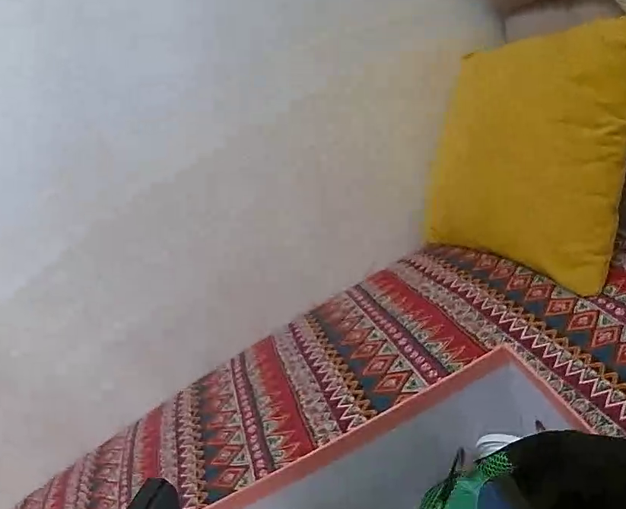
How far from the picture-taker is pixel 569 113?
0.578 meters

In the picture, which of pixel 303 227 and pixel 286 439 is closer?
pixel 286 439

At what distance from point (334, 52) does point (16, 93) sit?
58.2 centimetres

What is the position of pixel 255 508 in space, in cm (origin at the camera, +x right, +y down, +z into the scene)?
(-4.8, 19.8, 33.1)

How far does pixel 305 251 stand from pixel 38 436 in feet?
2.240

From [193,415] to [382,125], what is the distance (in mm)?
629

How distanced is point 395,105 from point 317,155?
0.184 metres

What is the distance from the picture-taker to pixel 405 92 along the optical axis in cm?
87.9

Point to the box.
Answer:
[340, 445]

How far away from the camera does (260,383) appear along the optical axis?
0.730m

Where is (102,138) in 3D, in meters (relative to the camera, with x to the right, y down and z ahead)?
(-0.368, -0.221, 0.764)

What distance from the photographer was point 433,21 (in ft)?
2.826

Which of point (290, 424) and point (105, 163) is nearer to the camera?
point (290, 424)

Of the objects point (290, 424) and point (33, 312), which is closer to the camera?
point (290, 424)

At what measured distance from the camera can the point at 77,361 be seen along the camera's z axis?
2.704 feet

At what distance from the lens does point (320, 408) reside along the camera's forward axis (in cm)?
60.7

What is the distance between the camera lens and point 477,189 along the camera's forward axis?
72.7cm

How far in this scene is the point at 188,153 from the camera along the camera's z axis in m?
0.808
